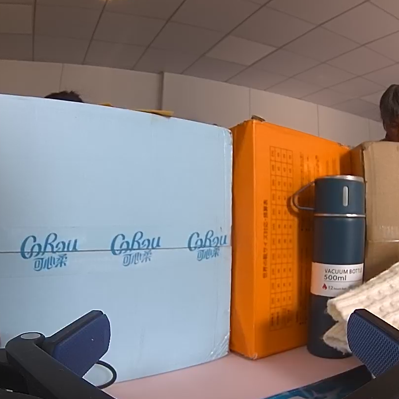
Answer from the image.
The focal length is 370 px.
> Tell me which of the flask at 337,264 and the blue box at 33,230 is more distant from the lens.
The flask is further away.
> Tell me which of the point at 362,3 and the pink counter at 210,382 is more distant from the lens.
The point at 362,3 is further away.
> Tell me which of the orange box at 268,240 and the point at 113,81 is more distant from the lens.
The point at 113,81 is further away.
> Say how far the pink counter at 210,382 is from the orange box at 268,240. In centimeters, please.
They're about 17.6 cm apart.
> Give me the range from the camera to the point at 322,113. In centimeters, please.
About 496.2 cm from the camera.
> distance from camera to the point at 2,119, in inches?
Somewhere near 11.2 in.
